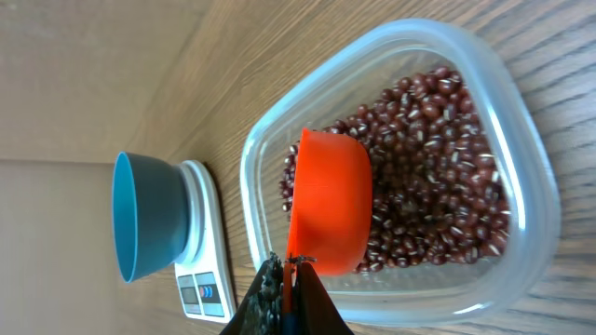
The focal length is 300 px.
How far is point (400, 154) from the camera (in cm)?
15.7
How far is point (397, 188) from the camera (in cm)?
16.0
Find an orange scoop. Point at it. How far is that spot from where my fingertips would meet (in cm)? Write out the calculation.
Where the fingertips would meet: pixel (294, 277), depth ≈ 9.5 cm
Orange scoop: pixel (331, 204), depth ≈ 11.7 cm
Forward = object depth - fingertip depth = 11.7 - 9.5 = 2.2 cm
Right of the fingertips ≈ 1.4 cm
Down from the fingertips ≈ -2.0 cm
Total distance = sqrt(forward^2 + right^2 + down^2) = sqrt(2.2^2 + 1.4^2 + (-2.0)^2) = 3.3 cm
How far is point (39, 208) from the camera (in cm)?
93.3
